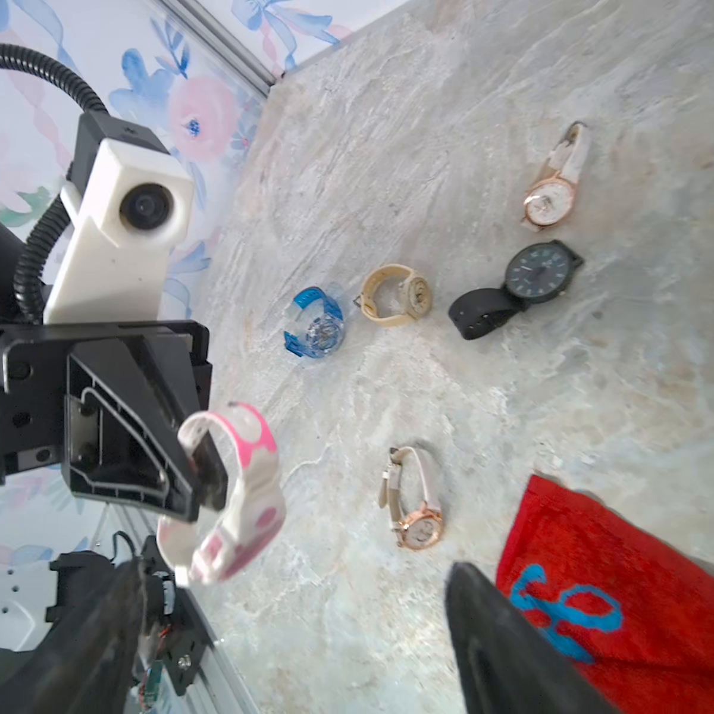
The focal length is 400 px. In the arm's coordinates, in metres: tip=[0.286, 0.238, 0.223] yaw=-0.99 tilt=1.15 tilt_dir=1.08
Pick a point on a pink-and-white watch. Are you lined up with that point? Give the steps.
Pink-and-white watch: pixel (234, 500)
Going straight down, the gripper lands at: (570, 582)
Offset right in the image ~ -0.022 m
Offset up in the image ~ 0.019 m
Image right, in the arm's axes = (cos(yaw), sin(yaw)) = (cos(-0.99), sin(-0.99)) = (0.549, -0.836)
Image up, in the arm's axes = (-sin(yaw), cos(yaw)) = (0.836, 0.549)
Move = offset right * image right + offset up * image up = -0.022 * (0.549, -0.836) + 0.019 * (0.836, 0.549) = (0.004, 0.029) m
Target = tip + move = (0.286, 0.238) + (0.004, 0.029) = (0.290, 0.267) m
Distance to move = sqrt(0.004**2 + 0.029**2) = 0.029 m
Lined up (within 0.02 m)? 0.029 >= 0.02, so no
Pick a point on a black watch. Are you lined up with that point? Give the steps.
Black watch: pixel (537, 272)
Going straight down, the gripper lands at: (570, 582)
Offset right in the image ~ 0.027 m, after correcting for the viewing angle (in raw pixels, the point is left of the landing spot)
Offset up in the image ~ 0.174 m
Image right, in the arm's axes = (cos(yaw), sin(yaw)) = (cos(-0.99), sin(-0.99)) = (0.549, -0.836)
Image up, in the arm's axes = (-sin(yaw), cos(yaw)) = (0.836, 0.549)
Move = offset right * image right + offset up * image up = 0.027 * (0.549, -0.836) + 0.174 * (0.836, 0.549) = (0.160, 0.073) m
Target = tip + move = (0.286, 0.238) + (0.160, 0.073) = (0.446, 0.311) m
Distance to move = sqrt(0.160**2 + 0.073**2) = 0.176 m
Lined up (within 0.02 m)? 0.176 >= 0.02, so no
